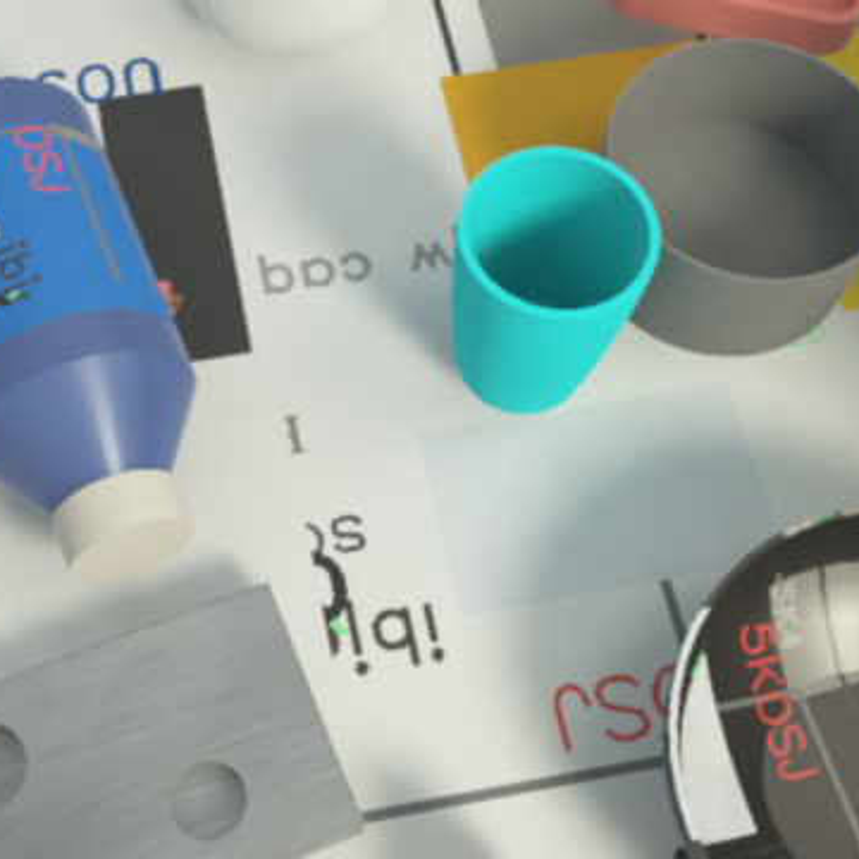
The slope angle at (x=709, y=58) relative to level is 90°.
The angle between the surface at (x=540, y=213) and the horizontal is 86°.
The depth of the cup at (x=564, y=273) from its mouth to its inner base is 2.2in.
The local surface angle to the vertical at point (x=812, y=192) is 90°.
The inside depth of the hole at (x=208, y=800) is 0.3in.
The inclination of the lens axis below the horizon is 65°.
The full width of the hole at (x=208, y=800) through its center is 0.7in.
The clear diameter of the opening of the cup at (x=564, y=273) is 1.6in.
